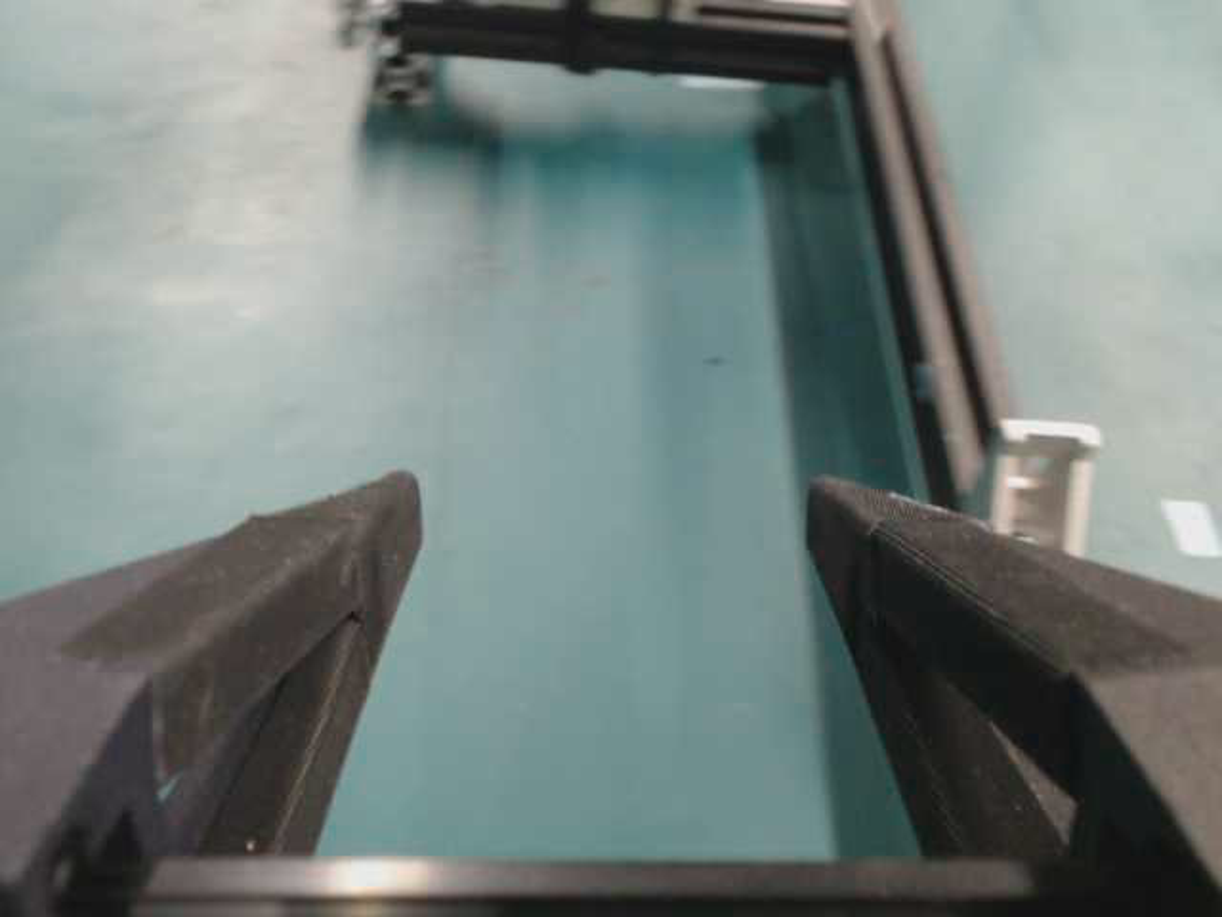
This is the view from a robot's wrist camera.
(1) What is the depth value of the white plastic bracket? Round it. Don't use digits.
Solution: twenty-six centimetres
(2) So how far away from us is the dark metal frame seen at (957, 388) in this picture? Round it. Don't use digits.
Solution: twenty-nine centimetres
